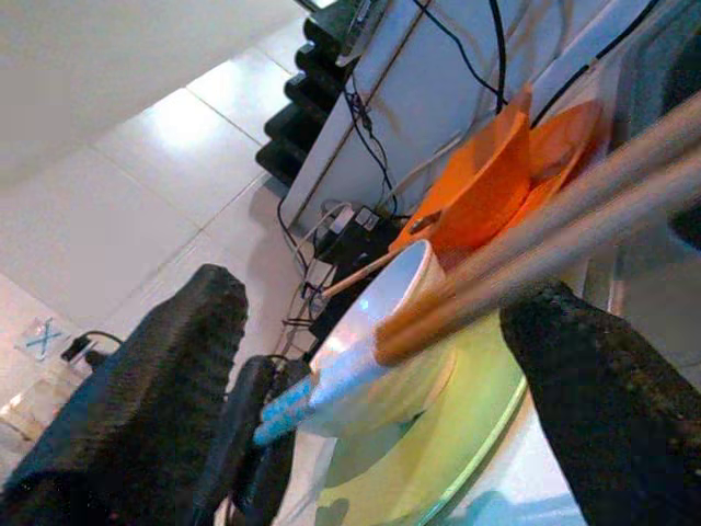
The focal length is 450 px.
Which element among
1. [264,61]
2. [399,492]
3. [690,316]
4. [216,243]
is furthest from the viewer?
[264,61]

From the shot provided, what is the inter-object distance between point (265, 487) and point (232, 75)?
1044mm

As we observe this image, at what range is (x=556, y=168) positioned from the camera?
0.354 m

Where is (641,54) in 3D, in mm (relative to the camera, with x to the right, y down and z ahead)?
(245, -173, 368)

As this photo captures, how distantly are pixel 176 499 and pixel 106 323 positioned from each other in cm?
75.0

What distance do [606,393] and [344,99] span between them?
24.20 inches

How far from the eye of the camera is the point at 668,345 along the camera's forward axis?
0.153 metres

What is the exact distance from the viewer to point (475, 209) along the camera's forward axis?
0.344m

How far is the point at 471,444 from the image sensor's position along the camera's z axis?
7.77 inches

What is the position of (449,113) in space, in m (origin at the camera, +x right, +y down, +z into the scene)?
(0.128, -0.189, 0.569)

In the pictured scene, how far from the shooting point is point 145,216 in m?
0.811

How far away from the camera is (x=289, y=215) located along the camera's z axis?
881 millimetres

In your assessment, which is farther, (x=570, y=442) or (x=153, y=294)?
(x=153, y=294)

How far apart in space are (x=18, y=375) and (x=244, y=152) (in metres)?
0.570

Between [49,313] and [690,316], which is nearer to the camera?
[690,316]

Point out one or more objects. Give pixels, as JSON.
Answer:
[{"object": "chopsticks", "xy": [527, 263]}]

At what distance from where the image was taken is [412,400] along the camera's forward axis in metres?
0.250

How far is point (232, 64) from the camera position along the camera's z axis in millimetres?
1044
